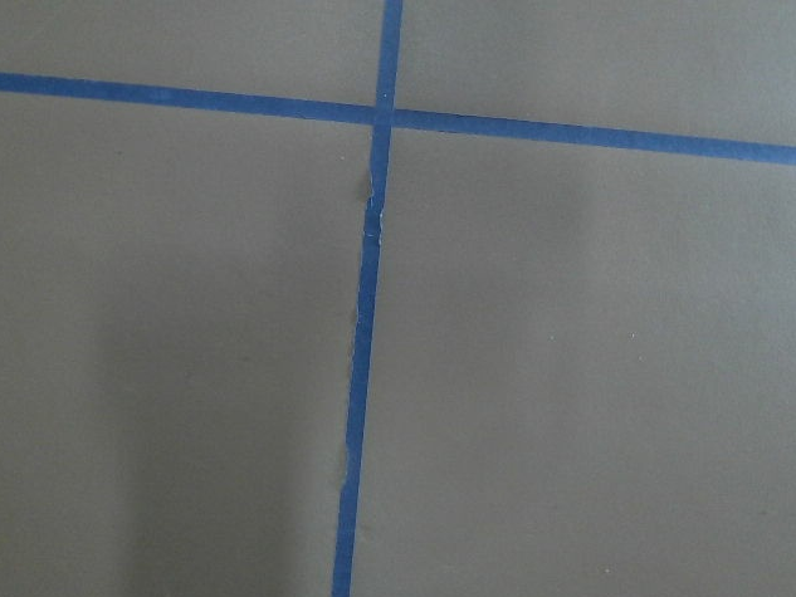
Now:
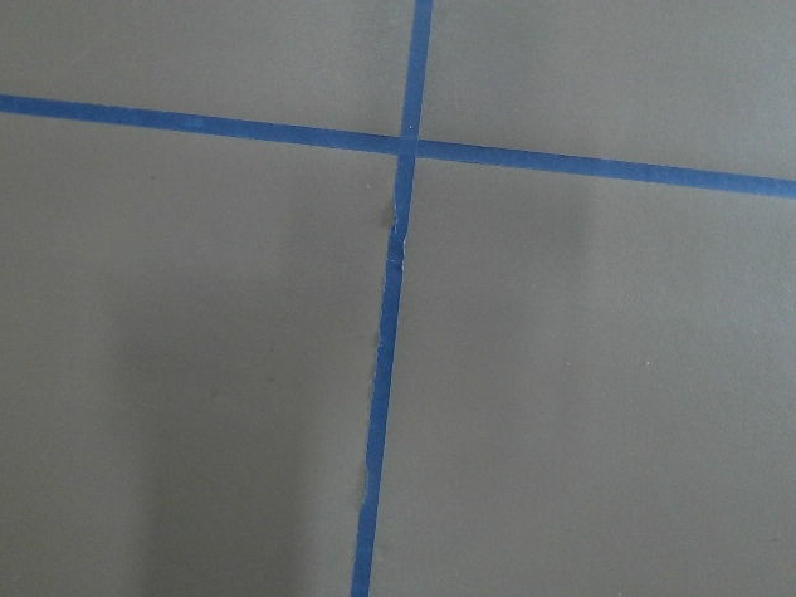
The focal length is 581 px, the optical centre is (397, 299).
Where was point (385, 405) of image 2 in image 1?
[364, 383]
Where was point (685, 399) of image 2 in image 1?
[672, 371]
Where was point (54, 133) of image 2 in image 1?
[16, 109]
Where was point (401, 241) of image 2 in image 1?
[378, 215]
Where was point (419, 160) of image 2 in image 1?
[395, 130]
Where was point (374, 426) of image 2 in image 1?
[353, 405]
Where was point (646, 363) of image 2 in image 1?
[632, 336]
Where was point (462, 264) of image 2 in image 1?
[441, 237]
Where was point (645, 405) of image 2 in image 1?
[631, 378]
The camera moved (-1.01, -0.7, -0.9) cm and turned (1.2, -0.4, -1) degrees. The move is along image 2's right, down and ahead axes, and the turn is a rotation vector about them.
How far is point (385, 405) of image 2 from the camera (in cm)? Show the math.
Match in image 1: (364, 383)
Lens distortion: small
Corrected for the turn = (364, 383) rotated by (-1.2, 0.4, 1) degrees = (366, 395)
Parallax in x = 366 - 385 = -19 px
Pixels from centre = 366 - 397 = -31 px
Depth = (focal length * move right - pixels from centre * move ahead) / parallax = (581 * (-1.01) - (-31) * (-0.9)) / (-19) = (-586.81 - 27.9) / (-19) = -614.71 / (-19) = 32.4 cm
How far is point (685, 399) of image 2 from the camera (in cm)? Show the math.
Match in image 1: (672, 371)
Lens distortion: small
Corrected for the turn = (672, 371) rotated by (-1.2, 0.4, 1) degrees = (676, 389)
Parallax in y = 389 - 399 = -10 px
Pixels from centre = 389 - 299 = 90 px
Depth = (focal length * move down - pixels from centre * move ahead) / parallax = (581 * (-0.7) - 90 * (-0.9)) / (-10) = (-406.7 - (-81)) / (-10) = -325.7 / (-10) = 32.6 cm
